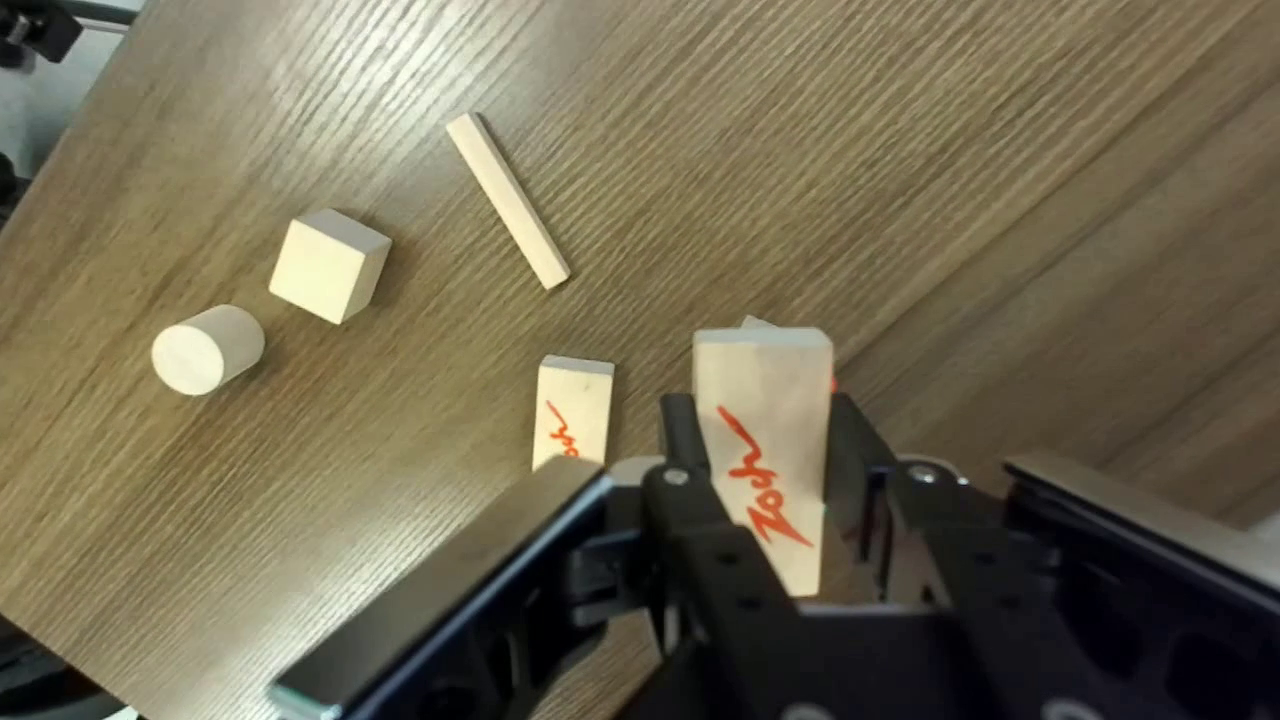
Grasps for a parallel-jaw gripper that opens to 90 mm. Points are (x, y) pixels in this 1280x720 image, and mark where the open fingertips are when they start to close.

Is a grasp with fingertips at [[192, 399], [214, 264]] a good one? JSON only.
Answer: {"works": true}

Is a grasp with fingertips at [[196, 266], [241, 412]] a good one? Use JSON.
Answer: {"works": true}

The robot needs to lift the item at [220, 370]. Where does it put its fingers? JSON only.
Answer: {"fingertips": [[191, 287], [259, 394]]}

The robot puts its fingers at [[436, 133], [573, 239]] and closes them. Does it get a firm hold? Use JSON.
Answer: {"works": false, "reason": "slips"}

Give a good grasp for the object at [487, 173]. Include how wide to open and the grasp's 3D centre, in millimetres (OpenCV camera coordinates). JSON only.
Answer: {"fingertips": [[478, 223], [550, 179]], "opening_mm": 33, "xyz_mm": [-47, -60, 275]}

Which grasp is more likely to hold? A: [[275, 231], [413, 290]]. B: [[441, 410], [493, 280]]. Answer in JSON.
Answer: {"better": "A", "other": "misses"}

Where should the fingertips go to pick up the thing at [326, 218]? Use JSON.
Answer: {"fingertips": [[283, 229], [405, 290]]}

